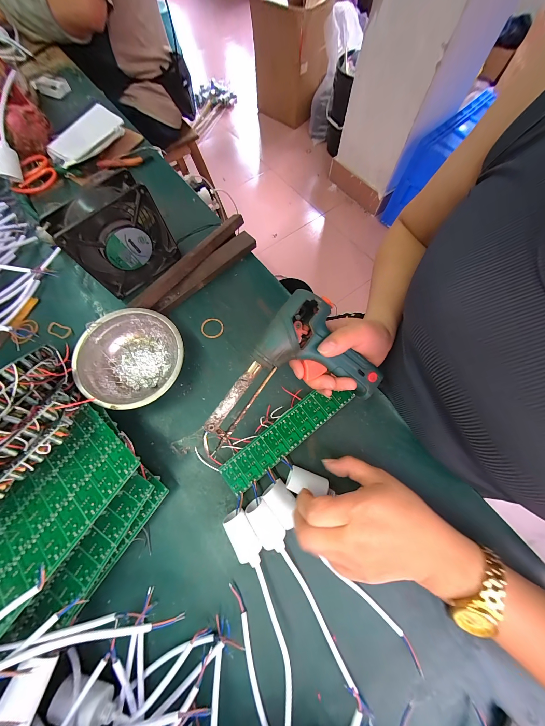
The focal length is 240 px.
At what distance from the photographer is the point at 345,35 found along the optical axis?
1.356 metres

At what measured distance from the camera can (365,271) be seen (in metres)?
1.506

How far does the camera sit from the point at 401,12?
842 mm

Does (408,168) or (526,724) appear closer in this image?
(526,724)

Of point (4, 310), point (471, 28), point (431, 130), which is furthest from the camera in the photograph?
point (431, 130)

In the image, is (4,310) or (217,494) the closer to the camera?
(217,494)

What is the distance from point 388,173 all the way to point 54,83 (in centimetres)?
130.9

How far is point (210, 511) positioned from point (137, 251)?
0.351 m

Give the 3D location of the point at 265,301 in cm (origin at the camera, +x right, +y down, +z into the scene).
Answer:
(-1.0, -9.3, 36.7)

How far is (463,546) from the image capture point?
199 mm

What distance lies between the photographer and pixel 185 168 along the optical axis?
135.1 cm

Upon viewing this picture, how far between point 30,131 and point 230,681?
833mm

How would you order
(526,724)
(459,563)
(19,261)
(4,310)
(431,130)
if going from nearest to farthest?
(459,563) → (526,724) → (4,310) → (19,261) → (431,130)

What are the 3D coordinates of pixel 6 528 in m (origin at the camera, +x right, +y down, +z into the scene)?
(-0.248, 0.154, 0.225)

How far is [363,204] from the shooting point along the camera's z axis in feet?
4.555

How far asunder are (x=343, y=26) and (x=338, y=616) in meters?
2.412

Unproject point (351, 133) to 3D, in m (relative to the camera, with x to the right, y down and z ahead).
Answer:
(0.391, -1.140, 1.198)

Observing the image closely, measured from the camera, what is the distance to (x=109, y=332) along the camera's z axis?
321 millimetres

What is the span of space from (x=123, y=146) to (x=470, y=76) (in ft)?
4.832

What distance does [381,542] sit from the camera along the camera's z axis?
0.195m

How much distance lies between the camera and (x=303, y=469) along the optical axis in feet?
0.925

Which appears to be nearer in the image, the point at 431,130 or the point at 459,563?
the point at 459,563

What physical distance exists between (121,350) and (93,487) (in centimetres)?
17.8
